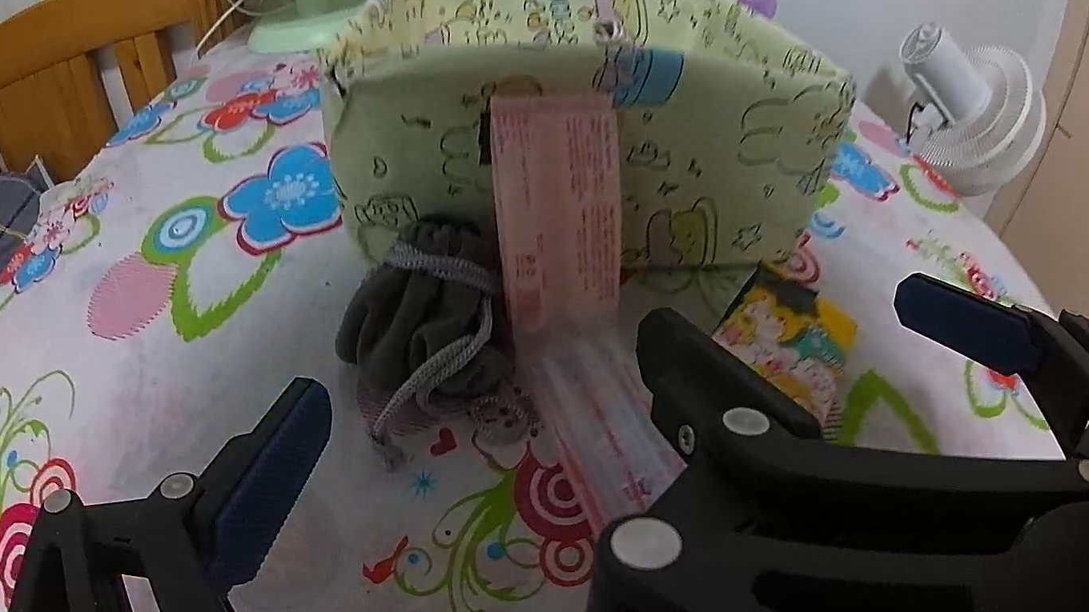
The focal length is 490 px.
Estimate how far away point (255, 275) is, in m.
0.200
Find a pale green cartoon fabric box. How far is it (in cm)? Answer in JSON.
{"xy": [730, 115], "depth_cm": 15.6}
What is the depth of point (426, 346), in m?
0.145
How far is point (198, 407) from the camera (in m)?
0.147
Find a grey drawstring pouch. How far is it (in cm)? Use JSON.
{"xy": [423, 328], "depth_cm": 14.6}
